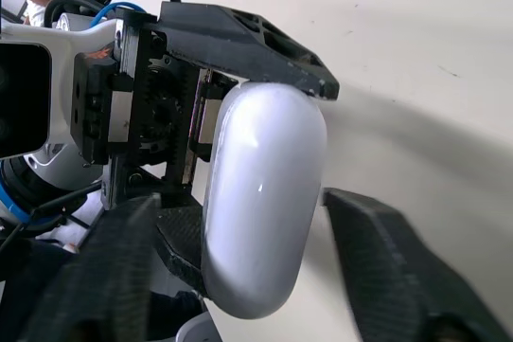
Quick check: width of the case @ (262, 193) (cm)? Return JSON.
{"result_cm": 2.5}
